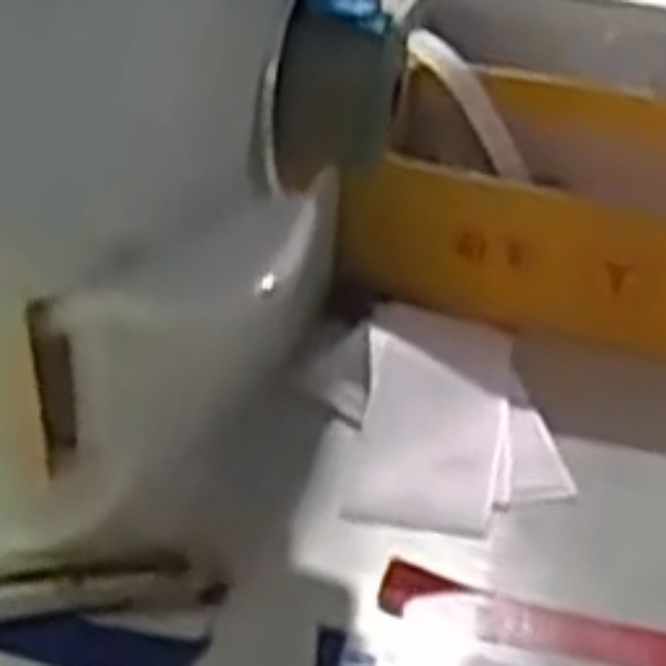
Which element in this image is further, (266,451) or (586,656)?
(266,451)

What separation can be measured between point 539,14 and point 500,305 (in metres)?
0.181

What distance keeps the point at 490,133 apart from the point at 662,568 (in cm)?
19.1

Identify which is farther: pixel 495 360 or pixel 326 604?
pixel 495 360

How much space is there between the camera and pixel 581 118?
1.791 feet

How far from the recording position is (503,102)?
1.800 feet

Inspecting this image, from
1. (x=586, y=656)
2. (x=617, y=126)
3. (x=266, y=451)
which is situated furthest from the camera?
(x=617, y=126)

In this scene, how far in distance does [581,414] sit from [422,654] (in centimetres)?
12.2

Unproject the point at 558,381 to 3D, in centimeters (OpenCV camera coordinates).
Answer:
(6.9, 1.5, 48.0)

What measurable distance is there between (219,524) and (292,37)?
12.7cm

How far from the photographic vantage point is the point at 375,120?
0.418 metres

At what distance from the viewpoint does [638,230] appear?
0.479m

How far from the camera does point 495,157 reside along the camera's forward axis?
551 mm

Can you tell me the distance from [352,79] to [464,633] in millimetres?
145

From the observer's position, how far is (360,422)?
1.518 feet

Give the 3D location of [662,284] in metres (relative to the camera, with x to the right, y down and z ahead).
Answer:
(0.102, -0.015, 0.483)

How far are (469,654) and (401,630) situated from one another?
18 millimetres

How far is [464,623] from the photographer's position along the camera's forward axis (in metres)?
0.388

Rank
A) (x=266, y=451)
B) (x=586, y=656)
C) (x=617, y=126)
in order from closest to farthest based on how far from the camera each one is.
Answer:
(x=586, y=656) < (x=266, y=451) < (x=617, y=126)

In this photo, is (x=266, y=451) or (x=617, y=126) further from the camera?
(x=617, y=126)

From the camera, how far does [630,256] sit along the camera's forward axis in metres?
0.483

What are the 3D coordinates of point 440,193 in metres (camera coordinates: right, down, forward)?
(0.034, -0.043, 0.491)

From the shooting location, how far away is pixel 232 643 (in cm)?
38.2
